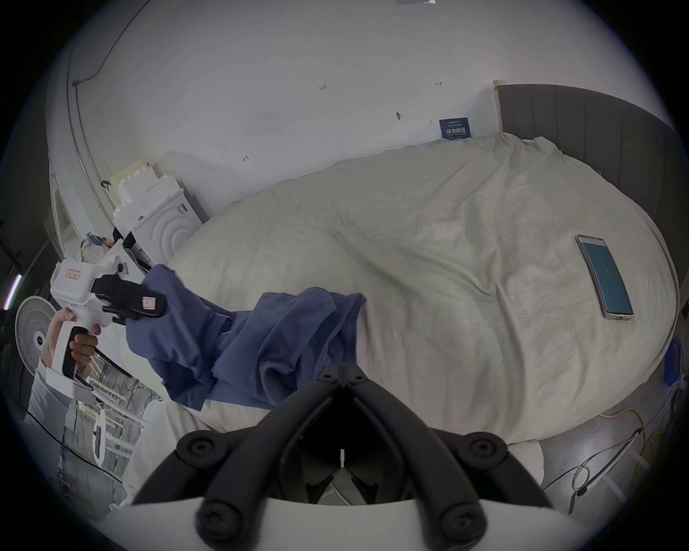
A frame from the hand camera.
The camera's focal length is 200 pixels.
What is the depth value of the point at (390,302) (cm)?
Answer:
25.8 centimeters.
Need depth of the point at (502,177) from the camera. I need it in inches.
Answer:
14.3 inches.
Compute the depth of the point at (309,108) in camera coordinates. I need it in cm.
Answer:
87.1 centimeters.
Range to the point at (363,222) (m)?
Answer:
0.412 meters.
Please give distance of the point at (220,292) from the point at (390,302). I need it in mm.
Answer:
386 millimeters.
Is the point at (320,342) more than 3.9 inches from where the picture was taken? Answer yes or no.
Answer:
Yes.
